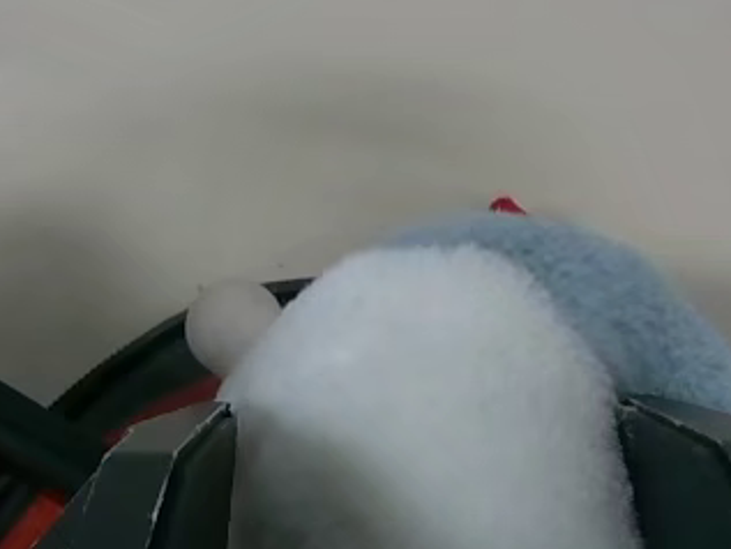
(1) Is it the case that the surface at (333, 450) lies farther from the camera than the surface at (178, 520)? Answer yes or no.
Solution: Yes.
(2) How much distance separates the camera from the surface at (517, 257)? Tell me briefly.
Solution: The surface at (517, 257) sits about 0.100 m away.
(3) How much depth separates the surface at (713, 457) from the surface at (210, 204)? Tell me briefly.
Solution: The gap is 0.134 m.
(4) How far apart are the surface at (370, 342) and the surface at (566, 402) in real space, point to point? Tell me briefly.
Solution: That's roughly 0.021 m.
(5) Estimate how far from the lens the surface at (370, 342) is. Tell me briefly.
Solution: Estimated at 0.096 m.
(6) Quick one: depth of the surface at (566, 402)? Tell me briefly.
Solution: Around 0.091 m.
